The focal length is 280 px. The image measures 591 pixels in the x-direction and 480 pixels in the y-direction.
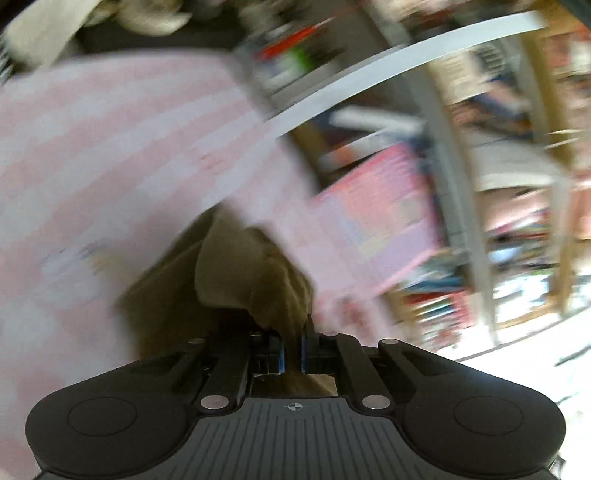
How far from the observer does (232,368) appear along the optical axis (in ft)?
0.247

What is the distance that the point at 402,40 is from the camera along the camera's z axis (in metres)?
0.381

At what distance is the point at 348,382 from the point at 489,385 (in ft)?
0.138

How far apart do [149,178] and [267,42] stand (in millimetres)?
517

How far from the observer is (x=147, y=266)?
179mm

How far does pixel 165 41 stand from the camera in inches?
9.57

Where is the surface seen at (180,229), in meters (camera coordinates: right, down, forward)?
(-0.099, -0.021, 0.219)

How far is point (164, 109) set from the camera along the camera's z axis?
240mm

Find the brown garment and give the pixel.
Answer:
[255,273]

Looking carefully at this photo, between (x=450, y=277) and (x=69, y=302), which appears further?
(x=450, y=277)

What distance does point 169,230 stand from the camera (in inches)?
8.22

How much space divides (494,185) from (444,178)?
4.67 inches

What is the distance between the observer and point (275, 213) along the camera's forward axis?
0.373m

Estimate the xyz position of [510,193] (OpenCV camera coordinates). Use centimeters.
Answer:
(48.2, -13.8, 47.2)

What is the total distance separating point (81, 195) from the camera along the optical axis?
0.144m

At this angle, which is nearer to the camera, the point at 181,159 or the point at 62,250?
the point at 62,250

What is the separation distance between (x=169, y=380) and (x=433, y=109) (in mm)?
665

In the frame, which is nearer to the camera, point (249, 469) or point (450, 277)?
point (249, 469)
